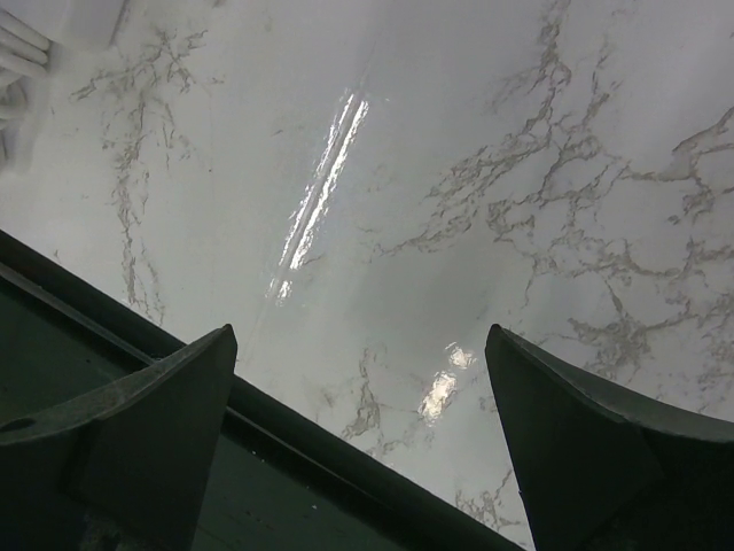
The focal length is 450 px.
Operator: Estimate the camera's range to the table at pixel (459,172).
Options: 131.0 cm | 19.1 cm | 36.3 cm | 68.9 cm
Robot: 19.1 cm
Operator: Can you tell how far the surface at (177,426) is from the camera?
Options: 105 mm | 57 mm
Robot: 105 mm
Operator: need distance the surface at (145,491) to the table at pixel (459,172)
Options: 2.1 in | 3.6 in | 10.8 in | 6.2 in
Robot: 6.2 in
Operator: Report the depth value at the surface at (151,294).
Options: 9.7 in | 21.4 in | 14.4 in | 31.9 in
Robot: 9.7 in
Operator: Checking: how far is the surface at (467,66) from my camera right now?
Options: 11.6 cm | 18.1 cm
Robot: 18.1 cm
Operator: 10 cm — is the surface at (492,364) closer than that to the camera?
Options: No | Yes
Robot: No
